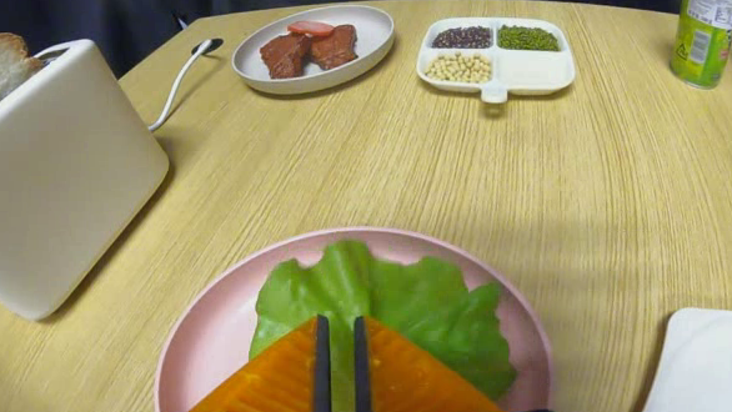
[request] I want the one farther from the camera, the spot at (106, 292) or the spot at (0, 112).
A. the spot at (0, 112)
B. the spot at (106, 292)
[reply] B
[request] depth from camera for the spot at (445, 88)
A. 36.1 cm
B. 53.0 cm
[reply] A
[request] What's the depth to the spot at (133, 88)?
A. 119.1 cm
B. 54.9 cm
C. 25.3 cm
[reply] B
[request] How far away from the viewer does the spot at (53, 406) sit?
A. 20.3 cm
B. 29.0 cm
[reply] A
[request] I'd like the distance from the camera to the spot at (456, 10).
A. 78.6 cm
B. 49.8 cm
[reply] B
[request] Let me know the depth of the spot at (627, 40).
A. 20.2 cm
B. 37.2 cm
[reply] B
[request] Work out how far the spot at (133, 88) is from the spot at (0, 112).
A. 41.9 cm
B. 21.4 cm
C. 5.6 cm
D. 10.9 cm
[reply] A
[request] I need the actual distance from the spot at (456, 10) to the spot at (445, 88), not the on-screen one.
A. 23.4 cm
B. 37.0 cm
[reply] A
